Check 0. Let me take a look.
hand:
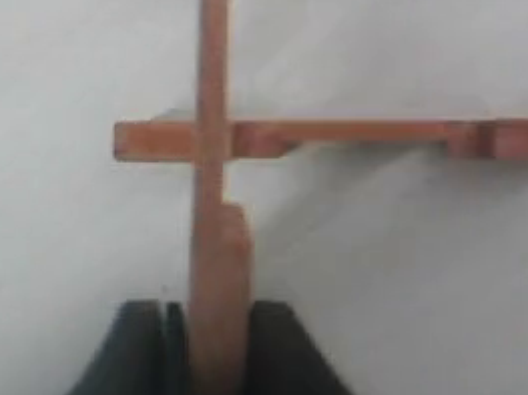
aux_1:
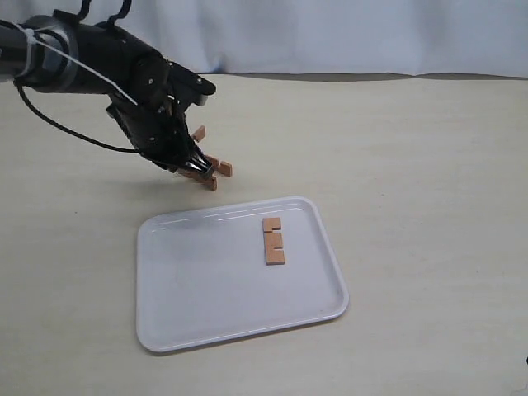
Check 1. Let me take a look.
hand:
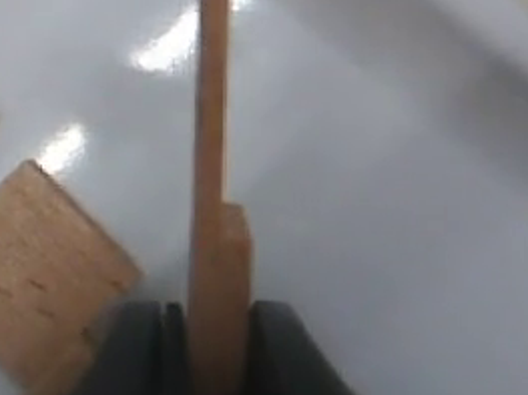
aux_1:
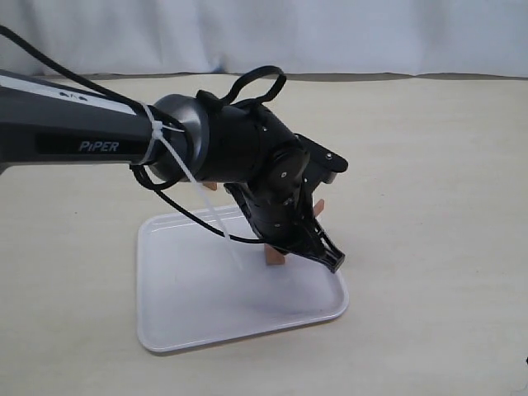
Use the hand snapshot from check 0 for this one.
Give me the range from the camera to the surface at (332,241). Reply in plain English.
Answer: The scene depth at the surface at (332,241) is 16.9 centimetres.
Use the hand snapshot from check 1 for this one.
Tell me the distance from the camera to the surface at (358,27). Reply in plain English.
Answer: Looking through the camera, the surface at (358,27) is about 15.0 centimetres away.
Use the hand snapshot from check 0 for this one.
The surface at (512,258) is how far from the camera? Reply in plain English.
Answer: In camera coordinates, the surface at (512,258) has a depth of 16.5 centimetres.
